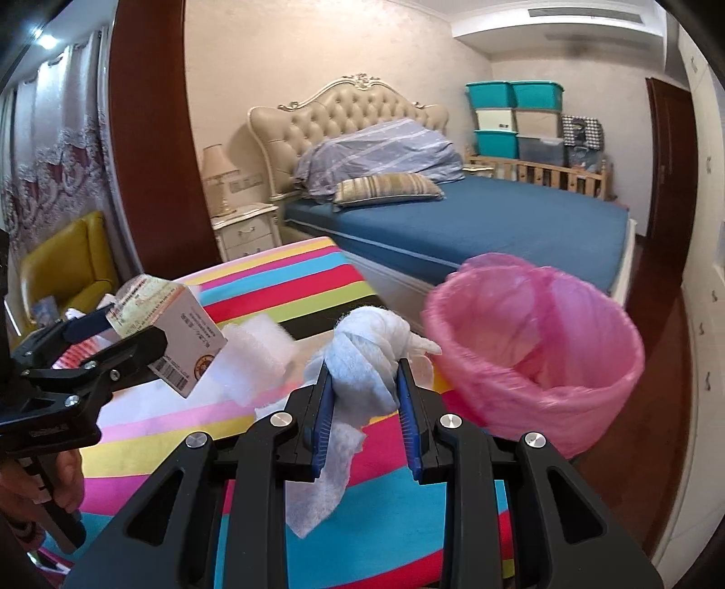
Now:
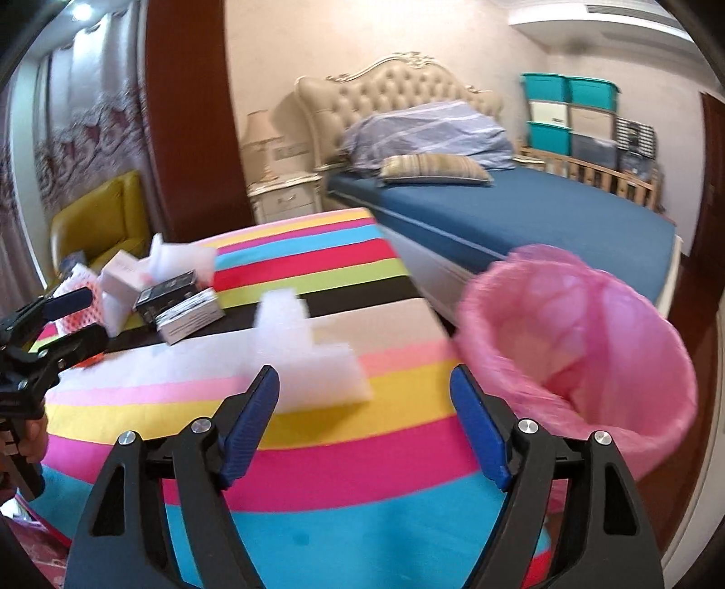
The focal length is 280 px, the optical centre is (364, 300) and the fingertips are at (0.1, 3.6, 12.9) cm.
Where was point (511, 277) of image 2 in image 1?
[465, 284]
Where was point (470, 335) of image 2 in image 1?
[436, 337]
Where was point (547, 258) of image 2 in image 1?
[495, 263]
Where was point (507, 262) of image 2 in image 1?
[460, 271]
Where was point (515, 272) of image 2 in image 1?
[468, 280]
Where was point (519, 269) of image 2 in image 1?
[471, 277]
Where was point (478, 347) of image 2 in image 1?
[444, 342]
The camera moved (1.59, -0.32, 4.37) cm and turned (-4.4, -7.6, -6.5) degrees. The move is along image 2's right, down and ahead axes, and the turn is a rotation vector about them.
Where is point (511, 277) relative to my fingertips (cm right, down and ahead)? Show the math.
Same point in image 1: (465, 284)
Lens distortion: too large to triangulate
Depth by eye ~ 25.4 cm
Right of the camera ~ 14.8 cm
Down from the camera ~ -2.3 cm
Offset = (right, down, depth) - fingertips = (14.8, -2.3, 25.4) - (0.1, 3.6, 12.9) = (14.7, -5.9, 12.5) cm
Between the fingers? no
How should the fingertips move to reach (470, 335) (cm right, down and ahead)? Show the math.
Same point in image 1: (436, 337)
Lens distortion: too large to triangulate
Depth by eye ~ 18.1 cm
Right of the camera ~ 7.2 cm
Down from the camera ~ 2.4 cm
Offset = (right, down, depth) - fingertips = (7.2, 2.4, 18.1) - (0.1, 3.6, 12.9) = (7.1, -1.2, 5.2) cm
Between the fingers? no
